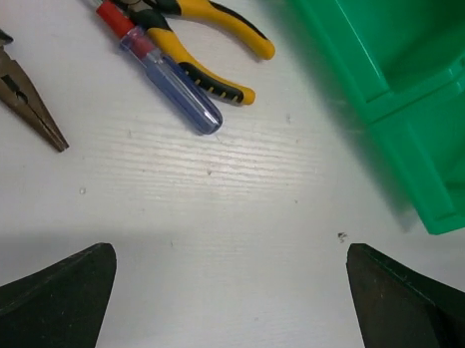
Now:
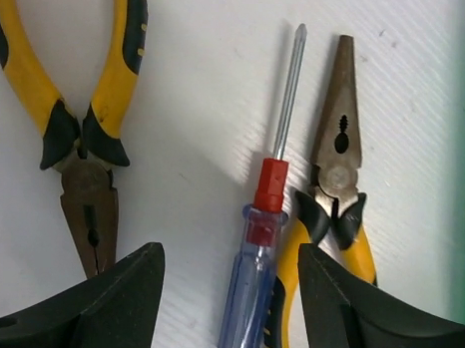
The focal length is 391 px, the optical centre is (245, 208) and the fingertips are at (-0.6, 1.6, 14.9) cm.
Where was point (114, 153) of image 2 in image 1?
out of view
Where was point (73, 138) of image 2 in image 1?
out of view
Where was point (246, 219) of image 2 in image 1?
[125, 47]
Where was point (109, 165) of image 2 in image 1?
out of view
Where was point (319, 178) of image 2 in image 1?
[122, 1]
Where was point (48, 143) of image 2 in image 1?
out of view
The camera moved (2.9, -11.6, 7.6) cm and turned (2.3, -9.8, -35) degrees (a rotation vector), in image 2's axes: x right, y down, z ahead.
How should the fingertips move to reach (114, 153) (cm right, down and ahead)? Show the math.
Same point in image 1: out of view, so can't triangulate
Depth ≈ 15.5 cm
Right of the camera = (x - centre x) · depth / focal length = (114 - 245) · 15.5 / 391 = -5.2 cm
Down from the camera = (y - centre y) · depth / focal length = (153 - 208) · 15.5 / 391 = -2.2 cm
From the fingertips = (right, down, depth) - fingertips = (-5.2, -2.2, 15.5) - (-0.6, 1.6, 14.9) = (-4.6, -3.8, 0.6) cm
Between the fingers? no
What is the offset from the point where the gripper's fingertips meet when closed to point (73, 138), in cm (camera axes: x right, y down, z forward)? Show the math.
Same point in image 1: out of view, so can't triangulate
Depth ≈ 14.9 cm
Right of the camera = (x - centre x) · depth / focal length = (73 - 245) · 14.9 / 391 = -6.6 cm
Down from the camera = (y - centre y) · depth / focal length = (138 - 208) · 14.9 / 391 = -2.7 cm
From the fingertips = (right, down, depth) - fingertips = (-6.6, -2.7, 14.9) - (-0.6, 1.6, 14.9) = (-6.0, -4.3, 0.0) cm
Between the fingers? no
